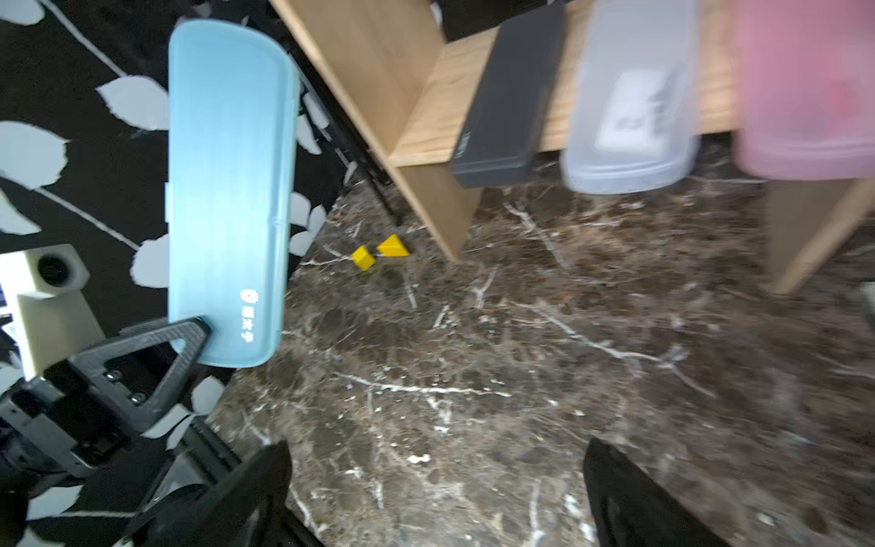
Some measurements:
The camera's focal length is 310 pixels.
[request] If the gripper's fingertips can travel only 0.41 metres, is the light blue case at [232, 71] out of reach? (yes/no)
[reply] No.
[request] Looking at the picture, would you say the light blue case at [232, 71] is left or right of the black case at [496, 147]?
[reply] left
